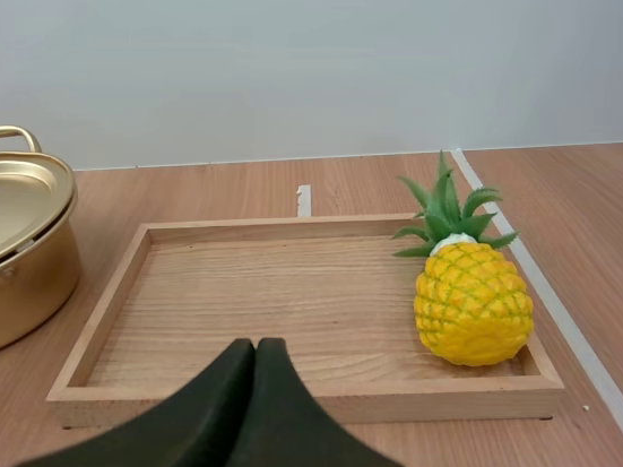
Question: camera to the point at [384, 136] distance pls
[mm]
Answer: 467 mm or so.

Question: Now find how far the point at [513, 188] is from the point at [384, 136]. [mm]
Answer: I'd say 139 mm.

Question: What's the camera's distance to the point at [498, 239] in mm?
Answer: It's roughly 277 mm from the lens.

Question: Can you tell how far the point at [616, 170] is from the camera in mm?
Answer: 427 mm from the camera.

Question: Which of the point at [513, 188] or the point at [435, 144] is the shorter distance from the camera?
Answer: Closer: the point at [513, 188]

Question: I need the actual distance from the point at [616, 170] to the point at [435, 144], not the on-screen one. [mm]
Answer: Straight line: 174 mm.

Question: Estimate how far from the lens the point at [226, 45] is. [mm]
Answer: Approximately 405 mm.

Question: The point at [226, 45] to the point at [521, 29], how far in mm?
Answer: Just about 271 mm.

